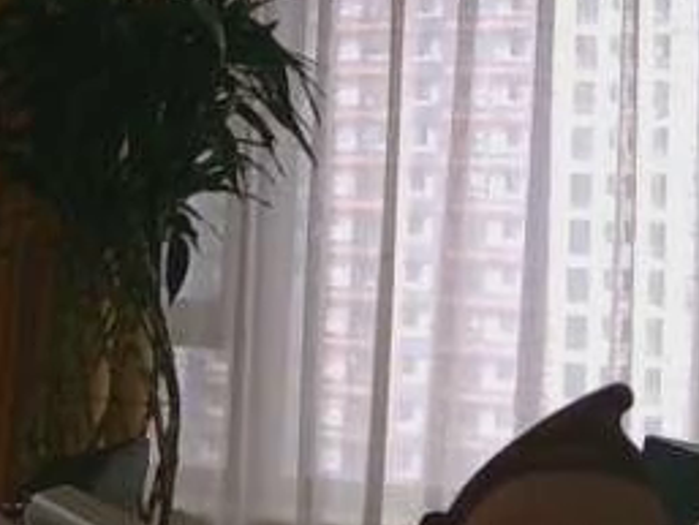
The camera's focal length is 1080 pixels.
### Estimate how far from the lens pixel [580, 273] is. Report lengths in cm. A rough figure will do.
256 cm

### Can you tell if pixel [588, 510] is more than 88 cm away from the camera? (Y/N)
Y

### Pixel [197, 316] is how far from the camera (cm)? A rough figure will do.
273 cm

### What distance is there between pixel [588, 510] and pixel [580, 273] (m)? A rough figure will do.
0.78 m

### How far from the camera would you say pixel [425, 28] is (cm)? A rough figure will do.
266 cm

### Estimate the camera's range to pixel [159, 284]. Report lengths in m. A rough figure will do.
2.05 m

